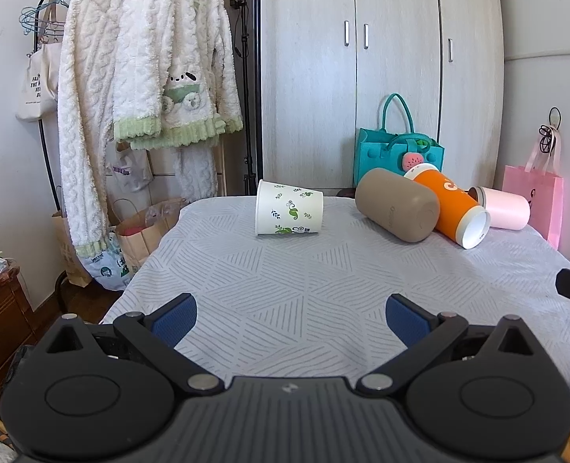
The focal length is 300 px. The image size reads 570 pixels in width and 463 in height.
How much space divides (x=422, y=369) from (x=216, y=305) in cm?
21.9

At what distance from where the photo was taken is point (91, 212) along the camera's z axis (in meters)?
0.742

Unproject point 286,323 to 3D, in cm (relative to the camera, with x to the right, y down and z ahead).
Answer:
(0.2, 7.6, 23.7)

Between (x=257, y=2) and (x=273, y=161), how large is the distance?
23.53 inches

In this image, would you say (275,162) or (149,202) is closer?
(275,162)

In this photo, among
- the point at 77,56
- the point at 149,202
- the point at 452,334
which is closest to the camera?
the point at 452,334

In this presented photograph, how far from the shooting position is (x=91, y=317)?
1088mm

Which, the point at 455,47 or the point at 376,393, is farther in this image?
the point at 455,47

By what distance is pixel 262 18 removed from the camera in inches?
32.56

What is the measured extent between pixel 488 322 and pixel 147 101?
0.708m

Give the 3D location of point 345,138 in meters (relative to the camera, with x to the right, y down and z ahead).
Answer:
(0.222, -0.341, 1.040)

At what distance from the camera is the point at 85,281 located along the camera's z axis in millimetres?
1080

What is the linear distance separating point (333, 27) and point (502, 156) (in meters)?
0.915

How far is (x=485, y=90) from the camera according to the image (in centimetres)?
93.1

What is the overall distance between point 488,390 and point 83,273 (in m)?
1.382

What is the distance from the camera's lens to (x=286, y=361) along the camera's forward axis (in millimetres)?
200

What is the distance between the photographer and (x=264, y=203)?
0.345 m

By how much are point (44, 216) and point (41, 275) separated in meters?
0.273

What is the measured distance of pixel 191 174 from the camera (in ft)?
3.465

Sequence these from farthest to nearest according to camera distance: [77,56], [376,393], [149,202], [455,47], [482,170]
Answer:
[149,202] → [482,170] → [455,47] → [77,56] → [376,393]

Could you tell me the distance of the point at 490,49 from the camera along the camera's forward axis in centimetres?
84.5

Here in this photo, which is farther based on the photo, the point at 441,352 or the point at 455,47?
the point at 455,47

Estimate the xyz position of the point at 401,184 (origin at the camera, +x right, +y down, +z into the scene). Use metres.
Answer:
(0.149, -0.060, 0.358)
